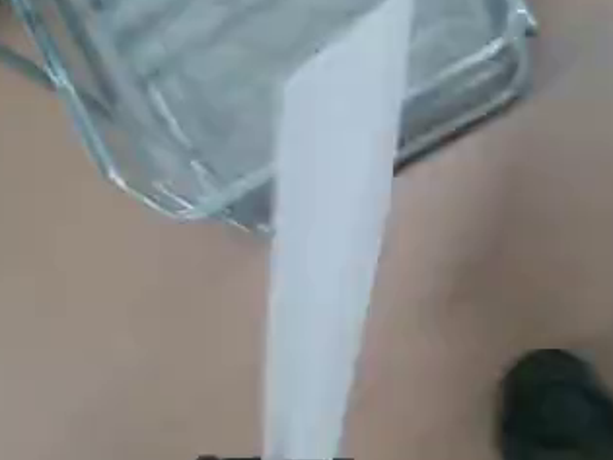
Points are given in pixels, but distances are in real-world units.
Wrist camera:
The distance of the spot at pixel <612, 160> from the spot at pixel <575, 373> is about seventeen centimetres.
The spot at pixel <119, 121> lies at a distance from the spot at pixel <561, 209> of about thirty-four centimetres.
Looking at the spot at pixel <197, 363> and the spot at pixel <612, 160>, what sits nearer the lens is the spot at pixel <612, 160>.
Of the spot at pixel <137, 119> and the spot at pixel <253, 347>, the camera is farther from the spot at pixel <253, 347>.
